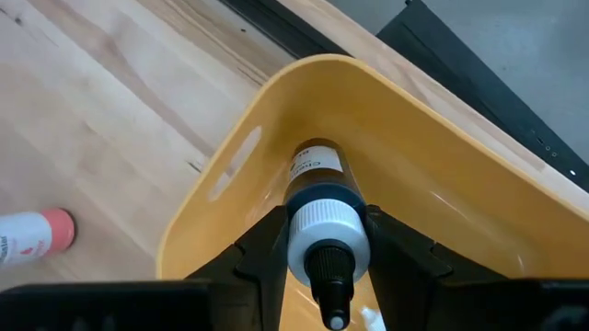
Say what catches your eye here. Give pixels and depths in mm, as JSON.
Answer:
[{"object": "food coloring bottle", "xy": [317, 207], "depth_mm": 93}]

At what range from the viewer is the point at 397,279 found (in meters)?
0.075

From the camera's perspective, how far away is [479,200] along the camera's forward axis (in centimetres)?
17.4

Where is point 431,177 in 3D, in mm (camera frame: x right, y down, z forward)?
(84, 7, 189)

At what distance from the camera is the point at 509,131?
514 mm

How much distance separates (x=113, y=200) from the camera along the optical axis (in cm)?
23.4

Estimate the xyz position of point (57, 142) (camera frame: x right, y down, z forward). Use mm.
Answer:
(-197, -19, 241)

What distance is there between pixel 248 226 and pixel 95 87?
167mm

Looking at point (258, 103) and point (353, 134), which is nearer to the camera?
point (258, 103)

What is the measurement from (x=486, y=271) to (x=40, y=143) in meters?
0.313

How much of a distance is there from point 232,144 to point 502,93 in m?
0.550

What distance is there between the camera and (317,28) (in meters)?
0.203

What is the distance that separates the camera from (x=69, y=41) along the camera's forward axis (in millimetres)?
241

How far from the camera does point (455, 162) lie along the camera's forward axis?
0.151 metres

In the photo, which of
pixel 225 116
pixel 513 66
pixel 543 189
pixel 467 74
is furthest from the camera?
pixel 513 66

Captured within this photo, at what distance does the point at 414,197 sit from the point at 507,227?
0.056 metres

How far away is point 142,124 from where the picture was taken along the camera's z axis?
231mm

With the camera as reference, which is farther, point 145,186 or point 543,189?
point 145,186
